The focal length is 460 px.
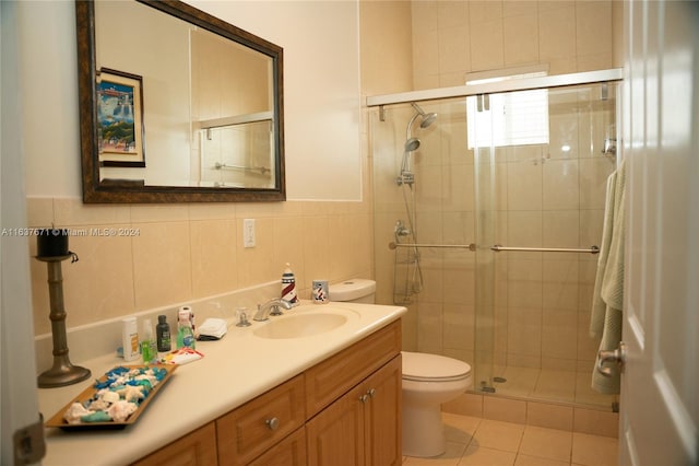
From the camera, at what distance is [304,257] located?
2.27m

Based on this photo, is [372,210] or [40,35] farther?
[372,210]

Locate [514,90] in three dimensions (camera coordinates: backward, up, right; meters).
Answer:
(-2.66, 0.83, 0.96)

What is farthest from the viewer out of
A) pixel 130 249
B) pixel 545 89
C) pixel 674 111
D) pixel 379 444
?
pixel 545 89

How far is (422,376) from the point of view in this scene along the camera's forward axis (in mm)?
2330

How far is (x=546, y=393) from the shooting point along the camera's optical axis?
283 centimetres

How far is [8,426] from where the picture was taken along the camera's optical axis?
53 cm

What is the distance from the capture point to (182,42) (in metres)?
1.63

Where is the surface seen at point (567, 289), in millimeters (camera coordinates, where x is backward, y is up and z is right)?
(-2971, -365, 1415)

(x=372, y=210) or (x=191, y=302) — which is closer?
(x=191, y=302)

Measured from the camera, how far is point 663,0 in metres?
0.61

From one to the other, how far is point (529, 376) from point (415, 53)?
8.64 ft

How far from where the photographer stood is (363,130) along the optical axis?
2.91 metres

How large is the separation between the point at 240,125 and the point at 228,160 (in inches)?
6.6

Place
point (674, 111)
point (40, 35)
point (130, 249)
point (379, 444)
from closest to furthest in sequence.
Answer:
point (674, 111), point (40, 35), point (130, 249), point (379, 444)

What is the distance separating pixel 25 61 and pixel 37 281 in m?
0.57

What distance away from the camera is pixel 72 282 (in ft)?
4.21

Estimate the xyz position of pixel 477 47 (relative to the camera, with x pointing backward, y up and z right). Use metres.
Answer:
(-3.61, 1.46, 1.01)

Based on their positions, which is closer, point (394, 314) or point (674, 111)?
point (674, 111)

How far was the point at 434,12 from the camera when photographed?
372 centimetres

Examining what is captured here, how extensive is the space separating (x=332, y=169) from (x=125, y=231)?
4.40 ft

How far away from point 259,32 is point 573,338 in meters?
2.61

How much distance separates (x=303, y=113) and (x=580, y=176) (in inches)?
67.9
